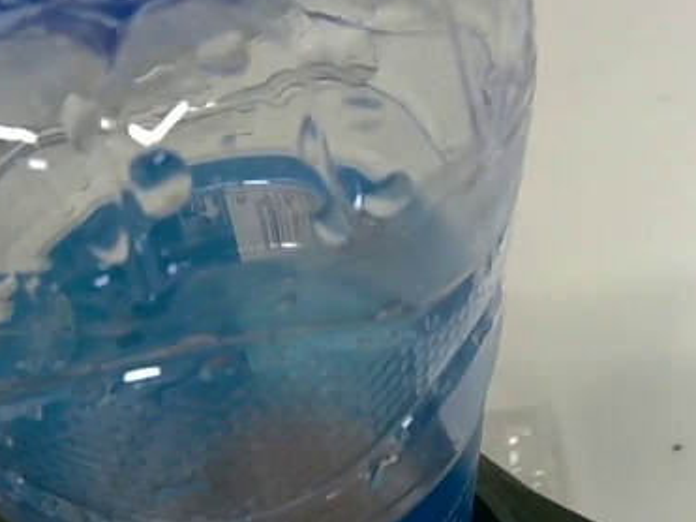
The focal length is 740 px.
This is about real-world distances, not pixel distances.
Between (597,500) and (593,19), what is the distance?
0.991 feet

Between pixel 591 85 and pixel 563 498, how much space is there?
0.260m

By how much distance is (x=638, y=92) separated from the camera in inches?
18.78

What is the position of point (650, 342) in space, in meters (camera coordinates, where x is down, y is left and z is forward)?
(0.049, -0.179, 0.448)

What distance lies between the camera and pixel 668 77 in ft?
1.543

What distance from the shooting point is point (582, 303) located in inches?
18.50

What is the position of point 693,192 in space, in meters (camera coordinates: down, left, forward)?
(-0.039, -0.202, 0.452)

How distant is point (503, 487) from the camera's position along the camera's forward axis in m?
0.108

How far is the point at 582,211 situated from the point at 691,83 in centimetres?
9.4

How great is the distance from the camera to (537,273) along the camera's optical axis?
0.487 meters

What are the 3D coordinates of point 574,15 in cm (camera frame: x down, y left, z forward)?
(-15.6, -14.5, 50.4)

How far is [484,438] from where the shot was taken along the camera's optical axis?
483 millimetres

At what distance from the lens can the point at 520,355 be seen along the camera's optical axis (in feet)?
1.582

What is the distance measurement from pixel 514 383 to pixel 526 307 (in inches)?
1.98

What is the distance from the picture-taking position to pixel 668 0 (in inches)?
18.83

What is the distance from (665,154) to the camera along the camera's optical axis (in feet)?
1.520
